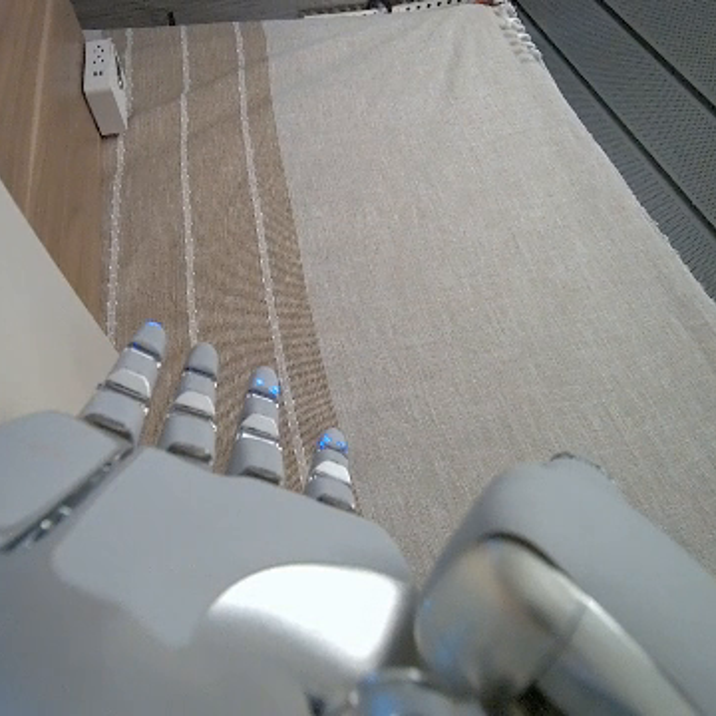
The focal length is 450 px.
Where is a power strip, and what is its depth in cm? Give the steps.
Pixel: (108, 84)
Endpoints: (98, 41), (110, 136)
Size in the image = sqrt((110 - 98)^2 + (136 - 41)^2) = 96 px
Real size: about 15.3 cm
Depth = focal length * real size / size in the image = 450 * 15.3 / 96 = 71.7 cm
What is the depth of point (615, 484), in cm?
49.7
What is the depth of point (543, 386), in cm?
55.1
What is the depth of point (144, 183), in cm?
71.5
